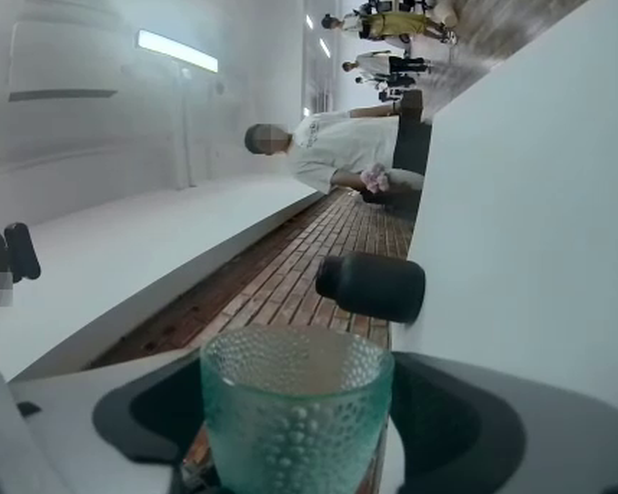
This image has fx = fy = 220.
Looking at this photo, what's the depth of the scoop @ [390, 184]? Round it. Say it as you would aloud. not in this picture
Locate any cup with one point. [296, 437]
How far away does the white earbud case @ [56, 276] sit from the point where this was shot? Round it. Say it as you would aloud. not found
